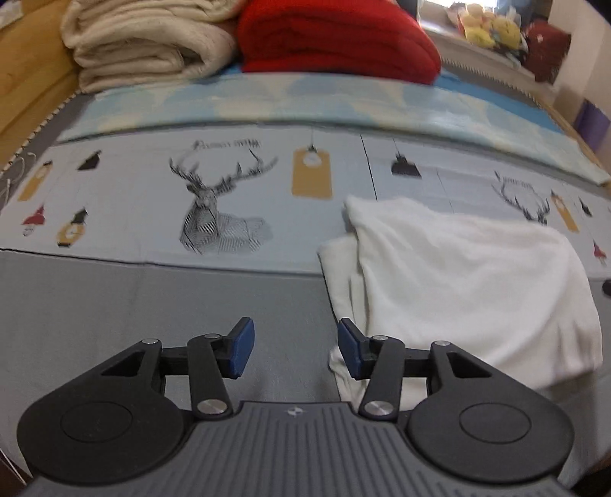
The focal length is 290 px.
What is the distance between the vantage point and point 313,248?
0.349 m

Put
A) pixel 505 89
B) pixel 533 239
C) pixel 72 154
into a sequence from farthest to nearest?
pixel 505 89
pixel 72 154
pixel 533 239

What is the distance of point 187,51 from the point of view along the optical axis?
0.549 metres

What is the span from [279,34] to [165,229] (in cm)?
56.4

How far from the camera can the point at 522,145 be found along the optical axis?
1.802ft

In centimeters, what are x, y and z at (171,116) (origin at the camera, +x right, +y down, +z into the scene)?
(-27.1, -29.7, 50.8)

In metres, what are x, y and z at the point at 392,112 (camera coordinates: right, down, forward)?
(0.205, -0.314, 0.544)

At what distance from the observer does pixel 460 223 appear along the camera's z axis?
15.16 inches

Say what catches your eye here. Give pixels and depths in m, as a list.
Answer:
- bed (115, 298): 0.295 m

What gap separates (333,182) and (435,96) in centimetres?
49.6

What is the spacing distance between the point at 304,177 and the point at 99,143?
1.511 ft

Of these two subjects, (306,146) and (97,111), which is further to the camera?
(97,111)

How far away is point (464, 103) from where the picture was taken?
2.060 ft

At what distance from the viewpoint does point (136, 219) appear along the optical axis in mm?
361

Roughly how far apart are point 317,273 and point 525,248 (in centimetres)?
35.6

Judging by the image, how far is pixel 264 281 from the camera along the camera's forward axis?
32.0 centimetres

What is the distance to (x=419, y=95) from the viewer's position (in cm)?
61.2

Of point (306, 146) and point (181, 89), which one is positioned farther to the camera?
point (181, 89)
